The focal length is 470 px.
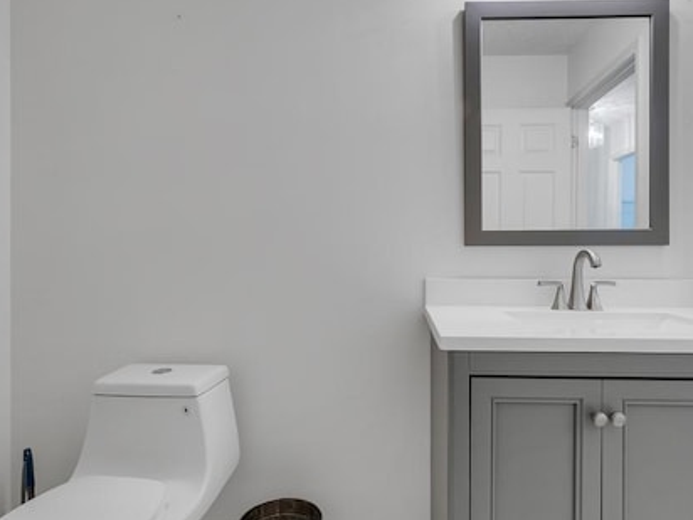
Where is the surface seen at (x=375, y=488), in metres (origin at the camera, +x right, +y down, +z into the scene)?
(0.10, 0.75, 1.53)

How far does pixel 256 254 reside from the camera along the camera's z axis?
1572 mm

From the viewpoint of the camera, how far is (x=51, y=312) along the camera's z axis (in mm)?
1644

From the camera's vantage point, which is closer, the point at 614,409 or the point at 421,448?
the point at 614,409

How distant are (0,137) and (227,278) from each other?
878 millimetres

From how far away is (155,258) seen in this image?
161cm

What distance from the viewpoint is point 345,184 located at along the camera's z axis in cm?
154

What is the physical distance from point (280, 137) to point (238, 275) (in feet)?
1.56

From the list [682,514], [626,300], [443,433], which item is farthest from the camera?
[626,300]

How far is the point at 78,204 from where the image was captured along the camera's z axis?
163cm

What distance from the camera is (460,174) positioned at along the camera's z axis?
4.95ft

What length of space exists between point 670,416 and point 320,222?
1.08m

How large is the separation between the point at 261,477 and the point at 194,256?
2.51 feet

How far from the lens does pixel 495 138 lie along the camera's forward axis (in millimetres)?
1478

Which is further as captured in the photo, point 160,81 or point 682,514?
point 160,81

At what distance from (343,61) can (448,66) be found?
34cm

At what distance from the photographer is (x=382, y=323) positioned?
153 cm

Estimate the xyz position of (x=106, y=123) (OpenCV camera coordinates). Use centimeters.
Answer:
(-79, -45, 162)

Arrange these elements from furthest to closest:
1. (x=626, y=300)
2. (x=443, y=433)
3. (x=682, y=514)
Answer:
(x=626, y=300) > (x=443, y=433) > (x=682, y=514)

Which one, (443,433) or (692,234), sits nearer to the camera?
(443,433)

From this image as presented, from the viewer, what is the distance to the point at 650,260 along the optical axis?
1.45m

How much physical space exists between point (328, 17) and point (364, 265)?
0.82 m

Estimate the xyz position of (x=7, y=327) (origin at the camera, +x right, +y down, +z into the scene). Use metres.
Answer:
(-1.14, 0.23, 1.65)
